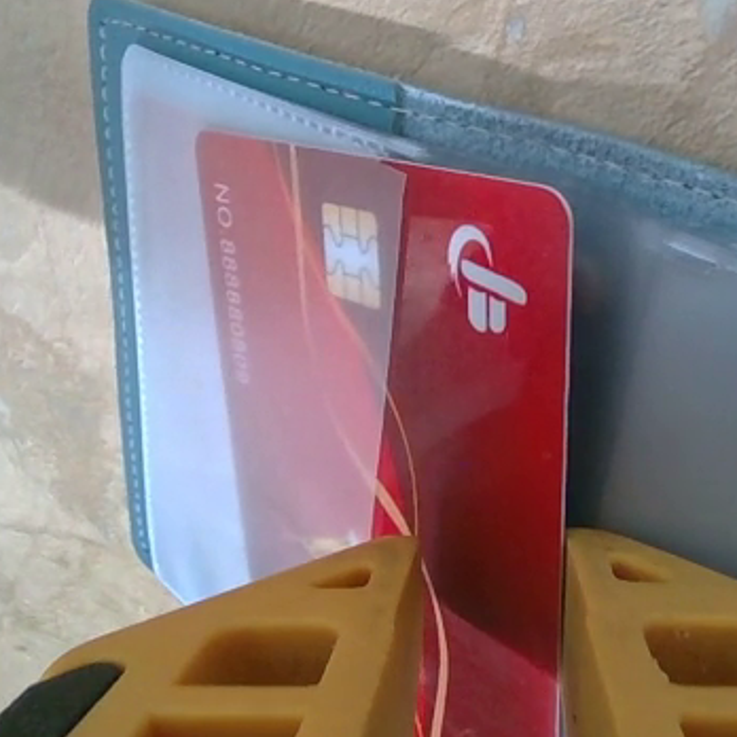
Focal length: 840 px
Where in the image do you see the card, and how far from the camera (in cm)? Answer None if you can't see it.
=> <430, 339>, 8.7 cm
